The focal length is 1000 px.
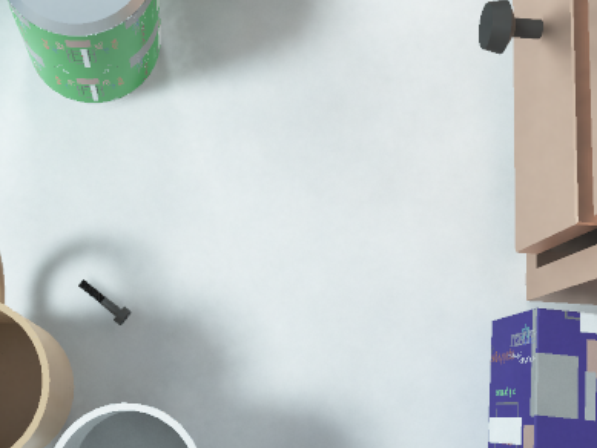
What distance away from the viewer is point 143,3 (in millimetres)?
452

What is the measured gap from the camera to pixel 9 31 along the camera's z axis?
0.549 metres

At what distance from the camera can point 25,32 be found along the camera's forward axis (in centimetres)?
46.9

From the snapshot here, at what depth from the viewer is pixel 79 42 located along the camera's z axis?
0.452 metres

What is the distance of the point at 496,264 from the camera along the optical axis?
1.831 ft

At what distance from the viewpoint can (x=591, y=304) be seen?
1.835 feet

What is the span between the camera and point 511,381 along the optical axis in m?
0.511

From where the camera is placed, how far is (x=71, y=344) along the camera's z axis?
52.2 cm

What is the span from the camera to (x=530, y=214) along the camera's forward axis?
52.3cm
